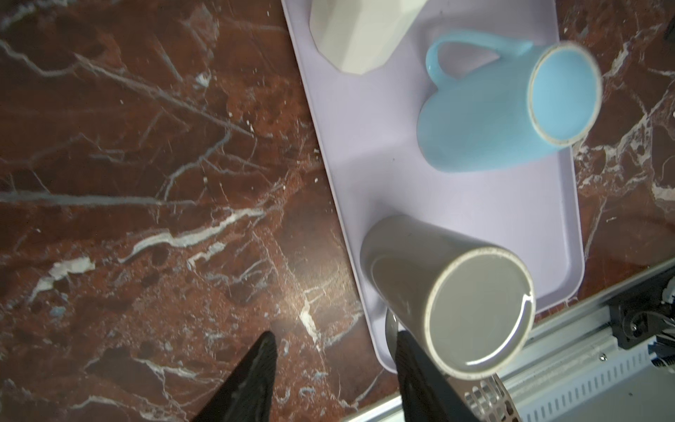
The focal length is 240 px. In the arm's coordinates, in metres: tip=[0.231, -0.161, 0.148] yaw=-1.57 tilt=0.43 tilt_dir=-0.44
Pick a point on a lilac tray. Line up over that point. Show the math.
Lilac tray: at (514, 207)
Spot straight below the gripper: (305, 253)
Gap right in the picture ≈ 0.237 m
Gap up in the picture ≈ 0.040 m
Picture right, in the arm's axes = (cos(yaw), sin(yaw)) = (cos(-1.57), sin(-1.57)) = (0.001, -1.000)
Picture up, in the arm's axes = (-sin(yaw), cos(yaw)) = (1.000, 0.001)
Move = gap right × picture right + gap up × picture up = 0.237 × (0.001, -1.000) + 0.040 × (1.000, 0.001) = (0.040, -0.237) m
New position = tip + move = (0.231, -0.161) + (0.040, -0.237) = (0.271, -0.398) m
Distance to move = √(0.040² + (-0.237)²) = 0.240 m
Lined up already (within 0.02 m)? 0.240 ≥ 0.02, so no
